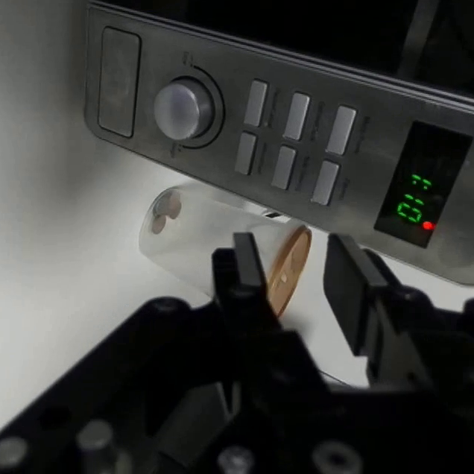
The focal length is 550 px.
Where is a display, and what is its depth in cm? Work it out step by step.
Location: (437, 147)
Endpoints: (401, 238), (443, 129)
Apparent span = sqrt((443 - 401)^2 + (238 - 129)^2) = 117 px
Physical span: about 4.9 cm
Distance from the camera = focal length * physical span / apparent span = 550 * 4.9 / 117 = 23.0 cm
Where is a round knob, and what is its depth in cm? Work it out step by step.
Location: (182, 100)
Endpoints: (155, 118), (212, 99)
Apparent span = sqrt((212 - 155)^2 + (118 - 99)^2) = 60 px
Physical span: about 3.1 cm
Distance from the camera = focal length * physical span / apparent span = 550 * 3.1 / 60 = 28.4 cm
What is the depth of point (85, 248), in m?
0.393
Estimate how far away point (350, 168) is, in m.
0.237
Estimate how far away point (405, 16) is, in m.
0.206
